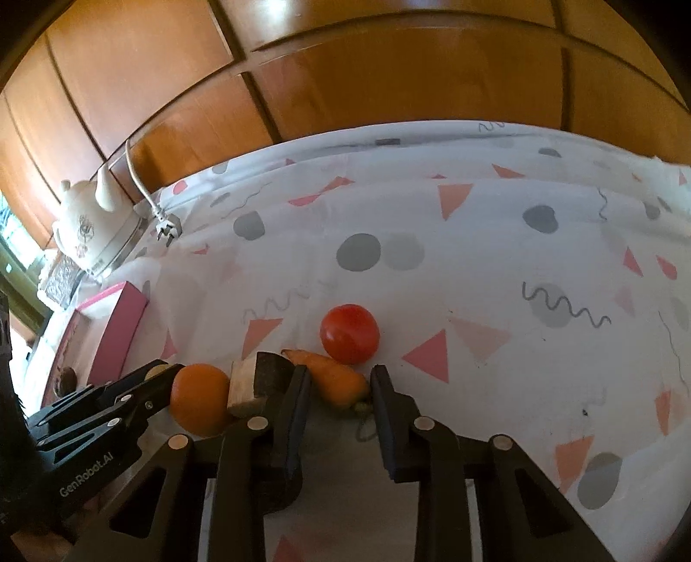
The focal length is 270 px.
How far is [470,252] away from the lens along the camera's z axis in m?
0.15

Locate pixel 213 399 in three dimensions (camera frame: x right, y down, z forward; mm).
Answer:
(-59, 46, 110)

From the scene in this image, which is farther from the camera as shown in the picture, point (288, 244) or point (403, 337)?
point (288, 244)

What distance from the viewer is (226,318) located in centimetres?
17.6

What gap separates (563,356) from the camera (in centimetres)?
10.0

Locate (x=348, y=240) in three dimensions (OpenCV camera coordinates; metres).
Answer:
(0.007, -0.044, 0.187)

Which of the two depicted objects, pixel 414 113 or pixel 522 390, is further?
pixel 414 113

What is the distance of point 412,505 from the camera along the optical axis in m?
0.09

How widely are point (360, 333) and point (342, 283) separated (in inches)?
2.06

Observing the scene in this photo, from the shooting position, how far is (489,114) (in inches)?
8.58

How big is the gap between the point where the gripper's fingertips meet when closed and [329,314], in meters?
0.03

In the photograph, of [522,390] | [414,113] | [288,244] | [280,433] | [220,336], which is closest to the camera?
[280,433]

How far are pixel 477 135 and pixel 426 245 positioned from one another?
18.7 cm

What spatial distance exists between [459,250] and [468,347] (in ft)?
0.22

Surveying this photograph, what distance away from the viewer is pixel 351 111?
0.26 metres

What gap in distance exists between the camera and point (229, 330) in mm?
170

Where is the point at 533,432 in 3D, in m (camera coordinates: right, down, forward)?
(0.089, 0.060, 0.086)

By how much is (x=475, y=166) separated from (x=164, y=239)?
0.38m

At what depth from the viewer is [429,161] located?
0.732 ft

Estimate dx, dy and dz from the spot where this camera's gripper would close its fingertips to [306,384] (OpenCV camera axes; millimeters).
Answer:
(-14, -3, -26)

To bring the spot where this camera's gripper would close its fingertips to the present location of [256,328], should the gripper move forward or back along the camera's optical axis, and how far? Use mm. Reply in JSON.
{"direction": "forward", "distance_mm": 36}

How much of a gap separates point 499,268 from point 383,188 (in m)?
0.10

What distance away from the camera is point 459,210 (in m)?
0.16

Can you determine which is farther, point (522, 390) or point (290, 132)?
point (290, 132)

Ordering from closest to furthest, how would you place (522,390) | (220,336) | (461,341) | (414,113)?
(522,390), (461,341), (220,336), (414,113)

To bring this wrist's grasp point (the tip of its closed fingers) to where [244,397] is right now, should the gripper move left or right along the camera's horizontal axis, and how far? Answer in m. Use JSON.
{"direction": "left", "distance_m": 0.043}
